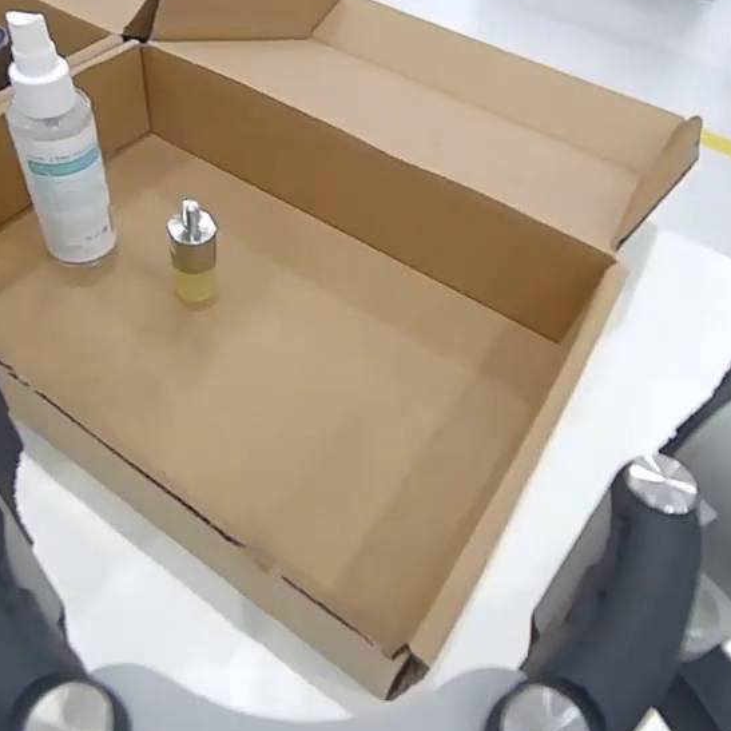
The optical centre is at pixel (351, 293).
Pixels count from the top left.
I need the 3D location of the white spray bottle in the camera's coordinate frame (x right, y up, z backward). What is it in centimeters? (-13.4, 8.3, -30.2)
